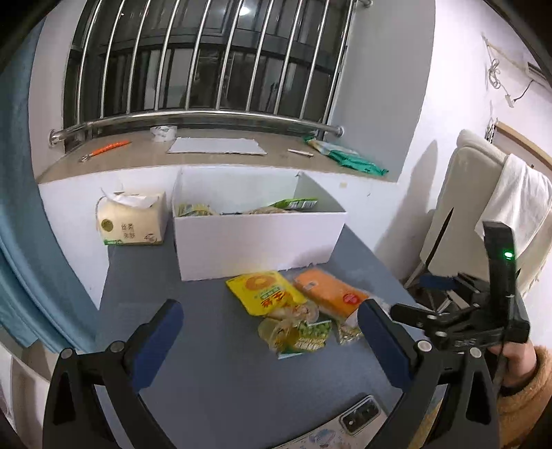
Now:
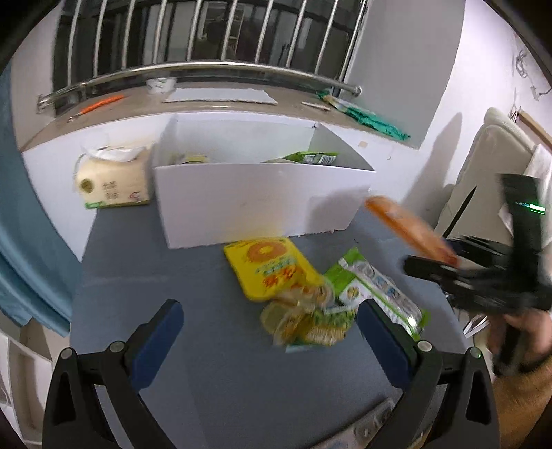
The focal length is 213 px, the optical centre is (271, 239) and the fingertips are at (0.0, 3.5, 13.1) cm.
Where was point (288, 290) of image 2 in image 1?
[280, 308]
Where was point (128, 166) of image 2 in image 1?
[144, 212]
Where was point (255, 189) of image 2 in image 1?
[251, 234]
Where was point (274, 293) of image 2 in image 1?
[270, 311]
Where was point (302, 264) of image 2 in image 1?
[290, 289]
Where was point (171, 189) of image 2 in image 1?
[185, 235]
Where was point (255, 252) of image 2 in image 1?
[252, 283]
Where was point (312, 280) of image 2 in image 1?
[298, 301]
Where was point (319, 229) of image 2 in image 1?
[303, 263]
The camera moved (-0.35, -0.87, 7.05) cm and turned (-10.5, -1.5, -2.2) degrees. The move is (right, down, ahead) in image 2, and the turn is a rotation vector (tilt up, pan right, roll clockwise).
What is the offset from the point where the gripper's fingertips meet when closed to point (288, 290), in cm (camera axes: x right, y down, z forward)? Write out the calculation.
Same point in image 1: (280, 308)
Lens distortion: too large to triangulate
Estimated depth ≈ 19.6 cm
Right of the camera = (x − centre x) × depth ÷ focal length = (288 − 271) × 19.6 ÷ 213 = 1.6 cm
Down from the camera = (y − centre y) × depth ÷ focal length = (290 − 239) × 19.6 ÷ 213 = 4.7 cm
Offset = (right, down, depth) − fingertips = (1.6, 4.7, 19.6) − (0.0, 3.5, 13.1) = (1.6, 1.2, 6.5) cm
Between the fingers? no
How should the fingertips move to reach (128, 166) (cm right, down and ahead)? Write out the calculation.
Same point in image 1: (144, 212)
Lens distortion: too large to triangulate
Estimated depth ≈ 24.0 cm
Right of the camera ≈ -20.4 cm
Down from the camera ≈ -10.3 cm
Offset = (right, down, depth) − fingertips = (-20.4, -10.3, 24.0) − (0.0, 3.5, 13.1) = (-20.4, -13.8, 10.9) cm
Between the fingers? no
